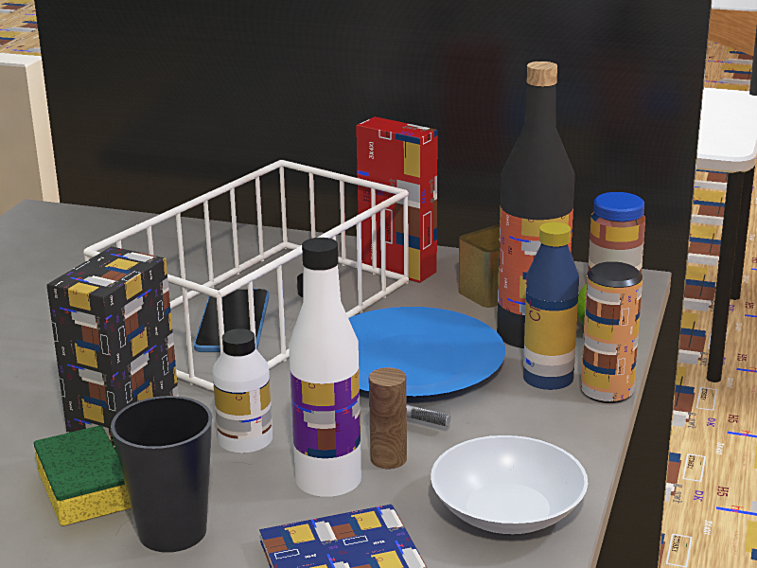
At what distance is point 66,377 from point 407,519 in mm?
347

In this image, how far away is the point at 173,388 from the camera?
129.0 cm

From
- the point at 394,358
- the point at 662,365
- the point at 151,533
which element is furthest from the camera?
the point at 662,365

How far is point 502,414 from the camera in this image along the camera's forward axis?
1.29m

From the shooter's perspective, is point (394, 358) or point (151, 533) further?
point (394, 358)

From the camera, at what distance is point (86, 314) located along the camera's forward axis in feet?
3.87

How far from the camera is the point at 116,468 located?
45.51 inches

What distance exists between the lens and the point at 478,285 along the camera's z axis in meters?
1.50

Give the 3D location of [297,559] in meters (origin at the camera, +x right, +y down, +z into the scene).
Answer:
(-0.065, 0.223, 1.067)

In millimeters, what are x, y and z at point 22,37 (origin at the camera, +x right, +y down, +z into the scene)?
(-1344, -930, 4973)

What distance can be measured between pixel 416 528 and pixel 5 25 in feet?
14.63

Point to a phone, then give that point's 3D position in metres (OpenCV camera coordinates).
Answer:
[231,317], at (-0.164, 0.038, 1.472)

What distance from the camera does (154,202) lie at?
1.89 meters

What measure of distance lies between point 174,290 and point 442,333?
13.29 inches

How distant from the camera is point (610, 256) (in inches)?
57.67

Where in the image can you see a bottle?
[325, 380]

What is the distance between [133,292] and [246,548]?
0.854 feet

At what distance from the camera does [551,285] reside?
1.28 m

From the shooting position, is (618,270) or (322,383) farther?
(618,270)
